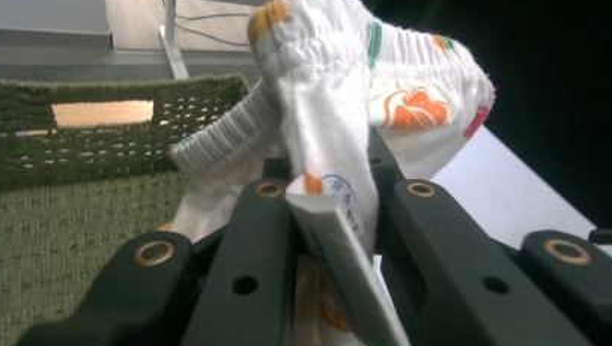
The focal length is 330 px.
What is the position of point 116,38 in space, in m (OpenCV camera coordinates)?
(-0.938, -0.667, 1.598)

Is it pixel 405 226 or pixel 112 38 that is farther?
pixel 112 38

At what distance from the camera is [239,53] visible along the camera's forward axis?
6.279ft

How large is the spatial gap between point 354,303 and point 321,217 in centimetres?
2.2

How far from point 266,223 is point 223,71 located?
1805mm

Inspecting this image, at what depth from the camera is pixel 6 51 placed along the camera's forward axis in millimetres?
1295

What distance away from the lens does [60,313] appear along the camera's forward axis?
0.243 m

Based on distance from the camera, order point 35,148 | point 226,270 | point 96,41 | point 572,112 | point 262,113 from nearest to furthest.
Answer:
point 226,270
point 262,113
point 35,148
point 572,112
point 96,41

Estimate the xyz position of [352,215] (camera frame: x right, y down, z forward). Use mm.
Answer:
(12, 11, 85)

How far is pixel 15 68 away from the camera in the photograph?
125.7 centimetres

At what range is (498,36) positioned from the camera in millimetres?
1196

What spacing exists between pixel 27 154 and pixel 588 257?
37.4 cm

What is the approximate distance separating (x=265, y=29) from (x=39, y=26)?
1756mm

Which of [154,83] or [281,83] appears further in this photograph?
[154,83]

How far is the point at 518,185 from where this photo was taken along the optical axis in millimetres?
596

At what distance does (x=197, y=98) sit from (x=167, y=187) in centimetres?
9.9

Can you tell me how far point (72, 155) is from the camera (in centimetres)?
30.2

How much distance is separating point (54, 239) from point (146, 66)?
148.0cm

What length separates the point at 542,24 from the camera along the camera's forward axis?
3.455 ft

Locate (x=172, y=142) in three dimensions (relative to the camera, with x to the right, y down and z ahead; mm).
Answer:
(-143, -33, 348)

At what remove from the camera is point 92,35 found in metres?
1.462

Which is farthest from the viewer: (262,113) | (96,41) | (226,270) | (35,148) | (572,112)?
(96,41)

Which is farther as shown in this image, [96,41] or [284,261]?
[96,41]
